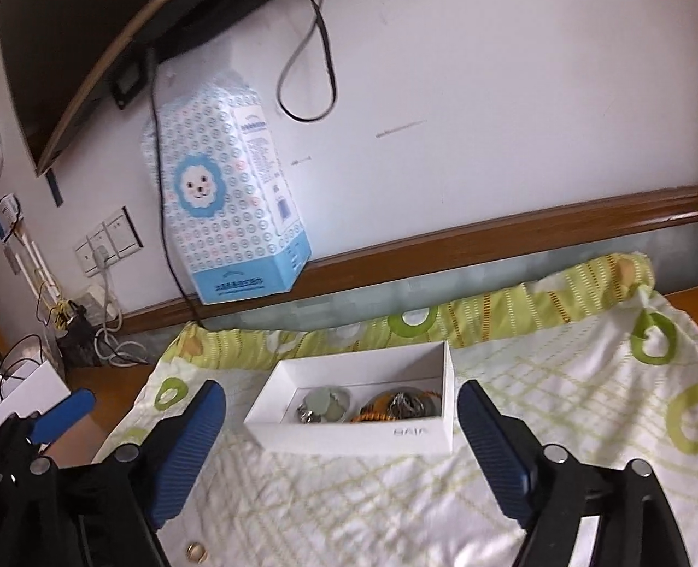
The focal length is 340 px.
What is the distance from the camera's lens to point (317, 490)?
24.5cm

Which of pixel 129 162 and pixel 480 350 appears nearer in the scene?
pixel 480 350

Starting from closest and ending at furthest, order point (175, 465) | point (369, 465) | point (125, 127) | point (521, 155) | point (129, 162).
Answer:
point (175, 465), point (369, 465), point (521, 155), point (125, 127), point (129, 162)

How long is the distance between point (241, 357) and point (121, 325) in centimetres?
36.1

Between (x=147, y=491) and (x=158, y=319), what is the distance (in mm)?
598

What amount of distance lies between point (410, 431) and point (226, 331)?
1.182 feet

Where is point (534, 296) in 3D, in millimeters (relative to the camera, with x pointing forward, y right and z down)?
(348, 216, 13)

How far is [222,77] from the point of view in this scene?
31.5cm

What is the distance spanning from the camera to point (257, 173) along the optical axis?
13.69 inches

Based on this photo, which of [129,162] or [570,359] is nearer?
[570,359]

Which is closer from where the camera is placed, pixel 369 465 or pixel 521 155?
pixel 369 465

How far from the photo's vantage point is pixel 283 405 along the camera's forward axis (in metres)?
0.35

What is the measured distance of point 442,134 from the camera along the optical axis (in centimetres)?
34.6

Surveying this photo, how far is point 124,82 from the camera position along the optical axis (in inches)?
13.73

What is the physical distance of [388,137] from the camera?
36.4cm

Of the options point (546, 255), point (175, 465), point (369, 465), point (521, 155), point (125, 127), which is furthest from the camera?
point (125, 127)

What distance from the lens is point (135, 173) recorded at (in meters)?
0.47

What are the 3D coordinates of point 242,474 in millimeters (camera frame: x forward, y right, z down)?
(284, -105, 190)

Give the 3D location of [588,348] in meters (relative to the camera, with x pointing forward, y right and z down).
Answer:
(0.265, 0.236, 0.061)

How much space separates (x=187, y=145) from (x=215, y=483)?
369 mm

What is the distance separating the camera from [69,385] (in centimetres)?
69.1

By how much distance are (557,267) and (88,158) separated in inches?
31.69

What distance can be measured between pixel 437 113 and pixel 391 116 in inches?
2.06
